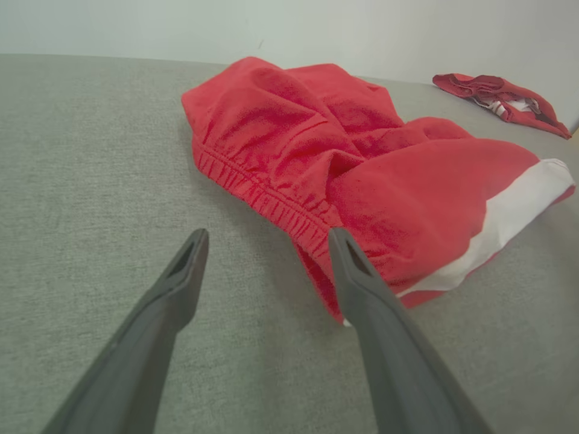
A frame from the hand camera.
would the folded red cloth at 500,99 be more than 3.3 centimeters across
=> yes
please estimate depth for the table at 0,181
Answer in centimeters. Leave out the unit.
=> 17.9
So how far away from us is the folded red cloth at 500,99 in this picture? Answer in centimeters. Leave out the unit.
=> 44.5
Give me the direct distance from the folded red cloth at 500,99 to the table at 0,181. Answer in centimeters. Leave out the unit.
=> 62.3
